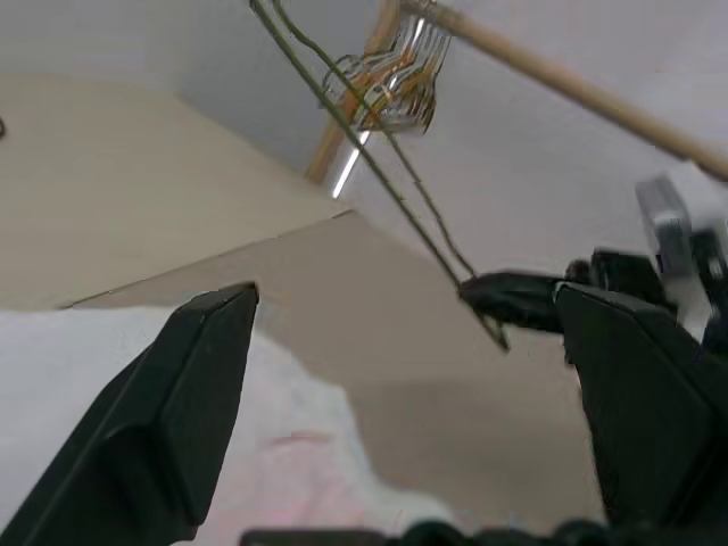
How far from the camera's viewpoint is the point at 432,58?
688mm

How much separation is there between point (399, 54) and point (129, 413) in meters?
0.723

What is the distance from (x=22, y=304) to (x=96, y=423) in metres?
0.265

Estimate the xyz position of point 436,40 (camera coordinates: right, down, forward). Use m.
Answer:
(0.108, -0.353, 0.674)

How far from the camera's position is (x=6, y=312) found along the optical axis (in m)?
0.252

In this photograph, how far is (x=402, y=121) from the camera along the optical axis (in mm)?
717

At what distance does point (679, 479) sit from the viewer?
64mm

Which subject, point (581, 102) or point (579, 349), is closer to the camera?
point (579, 349)

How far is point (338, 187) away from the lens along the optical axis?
790 mm

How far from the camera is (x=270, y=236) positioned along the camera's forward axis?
50.2 centimetres

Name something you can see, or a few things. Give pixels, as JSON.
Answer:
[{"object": "hanger", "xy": [387, 176]}]

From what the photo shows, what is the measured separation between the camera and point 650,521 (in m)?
0.070

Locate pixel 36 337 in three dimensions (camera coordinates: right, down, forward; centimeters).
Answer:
(-17.4, 3.4, 23.6)

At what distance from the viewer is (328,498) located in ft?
0.741

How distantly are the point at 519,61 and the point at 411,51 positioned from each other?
0.534ft

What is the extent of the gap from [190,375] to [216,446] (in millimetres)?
18

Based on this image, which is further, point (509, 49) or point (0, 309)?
point (509, 49)
